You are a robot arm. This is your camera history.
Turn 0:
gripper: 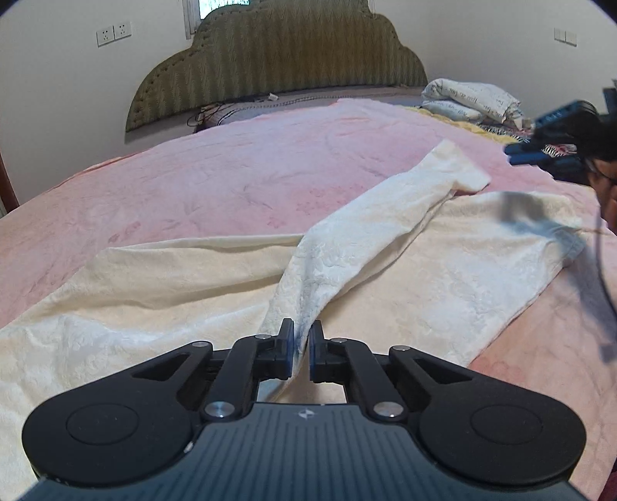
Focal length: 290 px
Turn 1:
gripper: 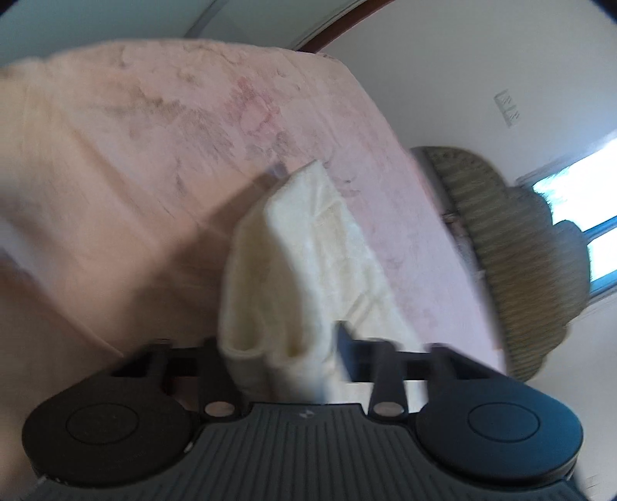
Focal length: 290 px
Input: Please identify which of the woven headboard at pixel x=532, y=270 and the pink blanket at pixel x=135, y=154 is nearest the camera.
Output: The pink blanket
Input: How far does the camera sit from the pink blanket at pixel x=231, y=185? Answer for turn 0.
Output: 15.5 in
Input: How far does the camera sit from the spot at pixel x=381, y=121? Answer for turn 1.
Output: 22.4 in
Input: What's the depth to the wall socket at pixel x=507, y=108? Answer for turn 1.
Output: 40.7 in
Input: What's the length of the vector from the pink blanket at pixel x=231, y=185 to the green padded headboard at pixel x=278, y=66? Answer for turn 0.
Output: 53.1 in
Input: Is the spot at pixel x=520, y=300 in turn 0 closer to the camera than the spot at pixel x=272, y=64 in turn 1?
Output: Yes
